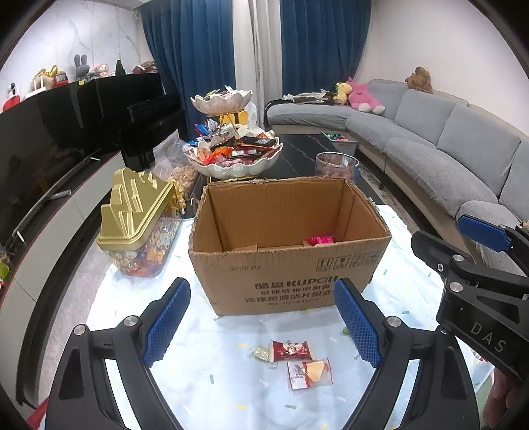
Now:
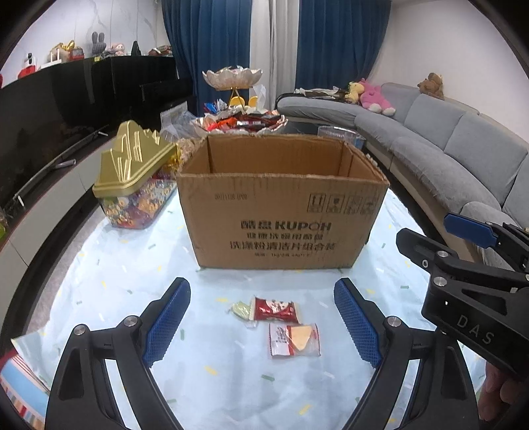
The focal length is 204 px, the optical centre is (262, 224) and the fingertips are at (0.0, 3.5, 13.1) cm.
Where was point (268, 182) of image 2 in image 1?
[280, 255]
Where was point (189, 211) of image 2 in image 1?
[205, 279]
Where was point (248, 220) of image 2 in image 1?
[262, 283]
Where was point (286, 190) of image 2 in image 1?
[296, 259]
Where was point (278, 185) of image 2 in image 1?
[289, 256]
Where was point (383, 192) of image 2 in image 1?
[385, 244]
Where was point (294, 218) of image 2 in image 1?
[304, 277]
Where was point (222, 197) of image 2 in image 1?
[236, 269]
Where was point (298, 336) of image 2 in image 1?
[313, 370]
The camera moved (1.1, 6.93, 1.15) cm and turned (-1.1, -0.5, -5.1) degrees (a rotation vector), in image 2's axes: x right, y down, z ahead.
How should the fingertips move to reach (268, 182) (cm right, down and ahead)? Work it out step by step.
In image 1: (280, 255)
Lens distortion: small
With the camera's turn undone = (280, 255) rotated by (1.1, 0.5, 5.1) degrees = (279, 253)
Shift in y = 253 - 182 = 71 px
Pixels from centre = 253 - 224 = 29 px
Depth = (focal length * move down - pixels from centre * move ahead) / shift = (204 * 6.93 - 29 * 1.15) / 71 = (1413.72 - 33.35) / 71 = 1380.37 / 71 = 19.4 cm
Right of the camera: about 0.7 cm
Down from the camera: about -4.1 cm
From the fingertips = (right, down, depth) - fingertips = (0.7, -4.1, 19.4) - (0.0, 3.5, 13.1) = (0.7, -7.6, 6.3) cm
Between the fingers? no
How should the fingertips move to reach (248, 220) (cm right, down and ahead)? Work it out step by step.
In image 1: (262, 283)
Lens distortion: small
With the camera's turn undone = (262, 283) rotated by (1.1, 0.5, 5.1) degrees = (259, 279)
Shift in y = 279 - 220 = 59 px
Pixels from centre = 279 - 224 = 55 px
Depth = (focal length * move down - pixels from centre * move ahead) / shift = (204 * 6.93 - 55 * 1.15) / 59 = (1413.72 - 63.25) / 59 = 1350.47 / 59 = 22.9 cm
Right of the camera = (x - centre x) * depth / focal length = (248 - 262) * 22.9 / 204 = -1.6 cm
Down from the camera = (y - centre y) * depth / focal length = (220 - 224) * 22.9 / 204 = -0.4 cm
From the fingertips = (right, down, depth) - fingertips = (-1.6, -0.4, 22.9) - (0.0, 3.5, 13.1) = (-1.6, -3.9, 9.8) cm
Between the fingers? no
